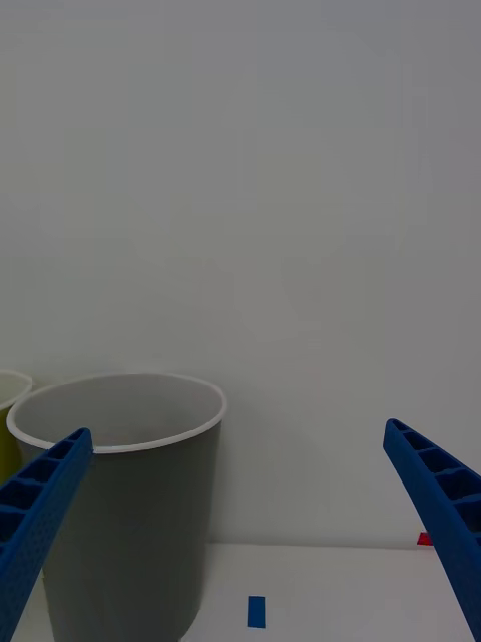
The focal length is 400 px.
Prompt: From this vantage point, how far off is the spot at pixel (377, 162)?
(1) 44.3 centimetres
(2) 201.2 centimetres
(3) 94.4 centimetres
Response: 1

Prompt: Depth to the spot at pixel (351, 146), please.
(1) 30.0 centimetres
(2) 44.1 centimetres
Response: 2

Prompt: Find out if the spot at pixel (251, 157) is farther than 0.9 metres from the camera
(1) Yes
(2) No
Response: 2

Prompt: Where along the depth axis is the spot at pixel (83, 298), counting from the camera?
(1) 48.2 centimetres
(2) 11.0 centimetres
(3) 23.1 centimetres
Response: 1

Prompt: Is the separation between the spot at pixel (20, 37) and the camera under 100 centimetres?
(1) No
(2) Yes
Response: 2

